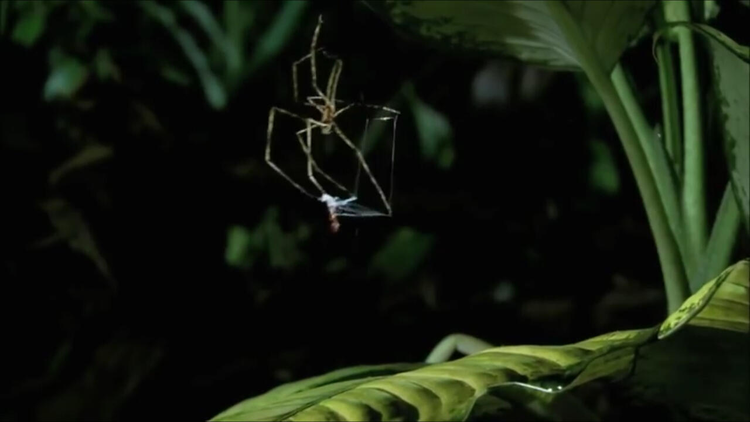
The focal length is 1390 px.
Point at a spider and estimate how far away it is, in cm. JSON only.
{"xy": [326, 128], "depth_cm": 67.1}
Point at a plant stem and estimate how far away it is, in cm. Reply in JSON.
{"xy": [654, 159], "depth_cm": 58.2}
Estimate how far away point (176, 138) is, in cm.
72.1
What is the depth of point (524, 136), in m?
0.74
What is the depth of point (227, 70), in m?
0.72
